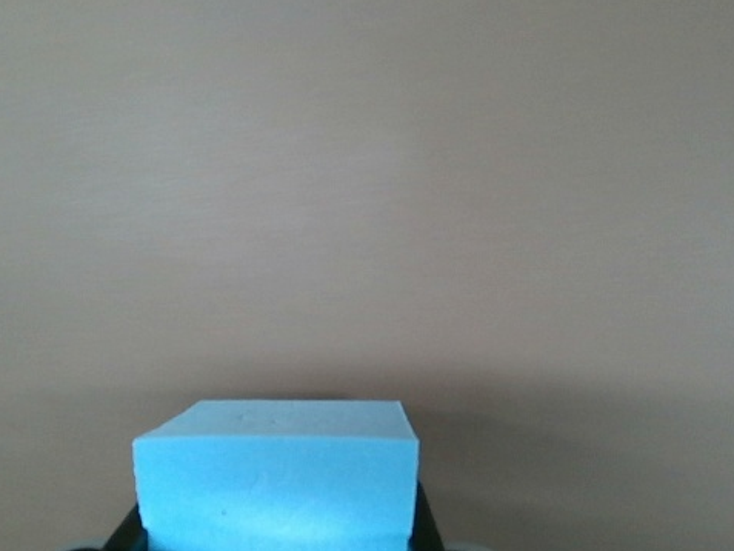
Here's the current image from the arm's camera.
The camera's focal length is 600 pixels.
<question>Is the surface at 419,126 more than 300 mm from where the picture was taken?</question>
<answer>no</answer>
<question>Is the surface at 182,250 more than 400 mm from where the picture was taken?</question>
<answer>no</answer>
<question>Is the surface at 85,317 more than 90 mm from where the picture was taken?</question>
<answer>yes</answer>
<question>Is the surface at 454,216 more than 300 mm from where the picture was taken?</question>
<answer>no</answer>
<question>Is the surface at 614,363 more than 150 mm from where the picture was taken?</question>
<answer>yes</answer>
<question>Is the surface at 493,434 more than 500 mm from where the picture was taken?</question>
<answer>no</answer>
